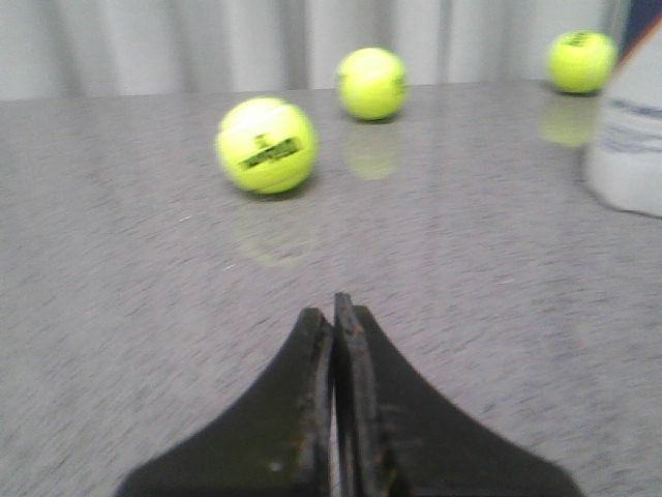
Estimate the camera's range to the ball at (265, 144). 0.34 meters from the camera.
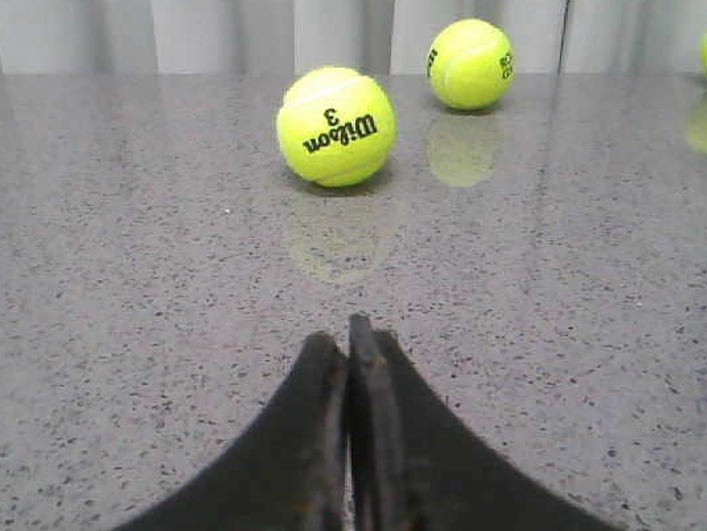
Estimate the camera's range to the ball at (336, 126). 0.35 meters from the camera.
